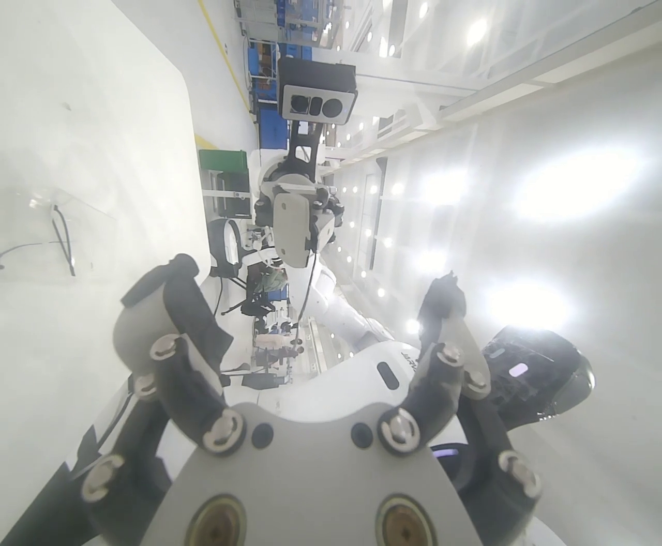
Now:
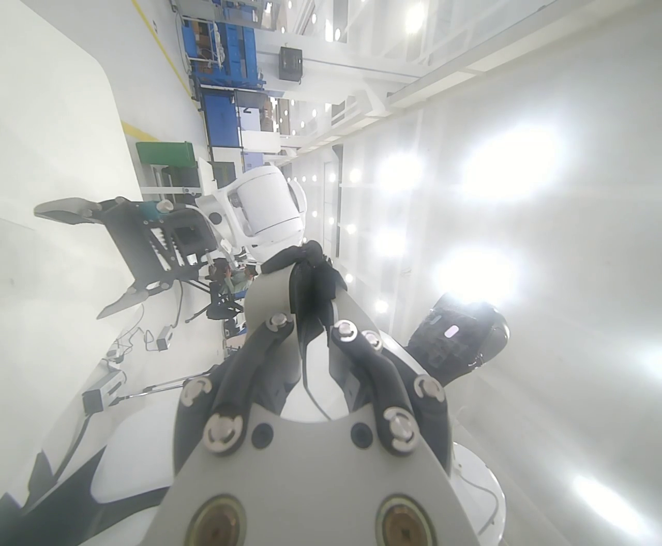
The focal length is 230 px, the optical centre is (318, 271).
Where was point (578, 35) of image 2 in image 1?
out of view
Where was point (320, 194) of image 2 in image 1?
[360, 205]
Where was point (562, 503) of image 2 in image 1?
out of view
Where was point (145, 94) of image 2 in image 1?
[210, 108]
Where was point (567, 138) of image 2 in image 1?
out of view
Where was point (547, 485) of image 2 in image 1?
out of view
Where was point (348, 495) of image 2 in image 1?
on the gripper
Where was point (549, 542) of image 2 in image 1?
out of view
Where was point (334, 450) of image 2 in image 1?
on the gripper
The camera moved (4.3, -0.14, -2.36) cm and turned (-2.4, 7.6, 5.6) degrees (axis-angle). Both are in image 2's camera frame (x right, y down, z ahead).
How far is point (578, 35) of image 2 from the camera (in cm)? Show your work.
Match in image 1: out of view, so can't triangulate
Depth by eye ≈ 180.3 cm
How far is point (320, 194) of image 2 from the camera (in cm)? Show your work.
Match in image 1: (360, 205)
Lens distortion: small
Without the rotation = (360, 205) rotated by (2.4, -7.6, -5.6) degrees = (322, 193)
Parallax in x = 322 - 320 = 2 px, too small to triangulate
Depth by eye ≈ 670.7 cm
